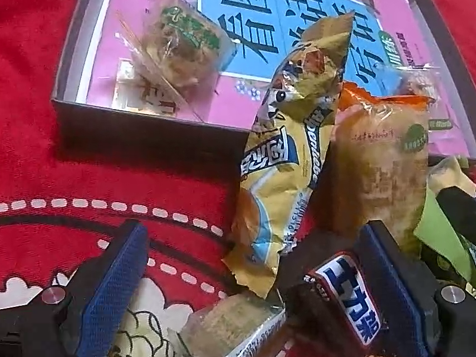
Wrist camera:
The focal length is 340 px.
The span of the yellow snack packet seen at 286,146 from edge to edge is 3.2 cm.
The estimated depth of the yellow snack packet seen at 286,146 from the camera is 13.0 cm.
